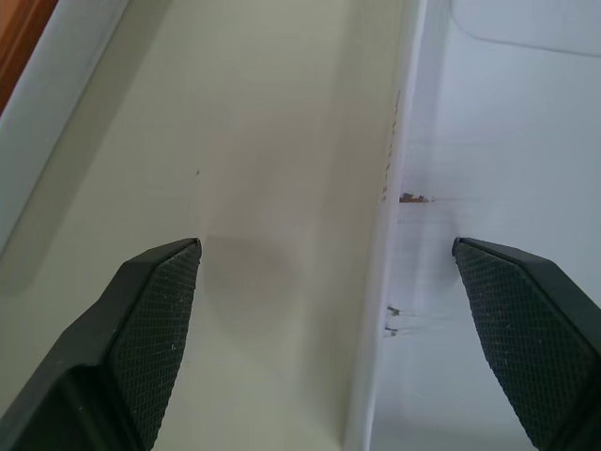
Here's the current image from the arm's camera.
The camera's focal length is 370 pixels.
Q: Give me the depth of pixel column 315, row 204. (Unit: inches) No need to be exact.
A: 4
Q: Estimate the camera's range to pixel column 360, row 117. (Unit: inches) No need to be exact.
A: 5
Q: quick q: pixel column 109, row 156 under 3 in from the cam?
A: no
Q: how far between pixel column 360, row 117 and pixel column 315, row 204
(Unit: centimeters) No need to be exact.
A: 3
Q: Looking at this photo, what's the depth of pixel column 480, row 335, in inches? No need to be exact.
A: 4
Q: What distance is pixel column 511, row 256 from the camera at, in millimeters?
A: 78
